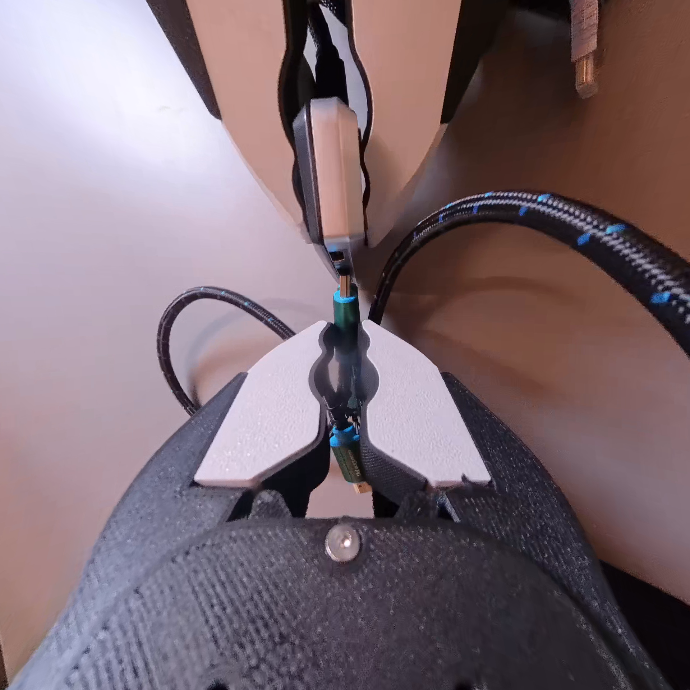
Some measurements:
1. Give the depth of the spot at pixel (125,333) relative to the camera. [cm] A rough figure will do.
The range from the camera to the spot at pixel (125,333) is 21 cm.
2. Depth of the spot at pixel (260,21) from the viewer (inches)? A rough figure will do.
The spot at pixel (260,21) appears at a camera distance of 3 in.
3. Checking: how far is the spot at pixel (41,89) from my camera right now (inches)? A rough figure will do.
The range from the camera to the spot at pixel (41,89) is 8 in.
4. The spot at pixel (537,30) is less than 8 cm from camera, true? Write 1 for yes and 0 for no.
0
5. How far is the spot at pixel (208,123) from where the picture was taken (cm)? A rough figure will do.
The depth of the spot at pixel (208,123) is 18 cm.
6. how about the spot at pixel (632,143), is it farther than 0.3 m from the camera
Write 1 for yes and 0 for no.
0
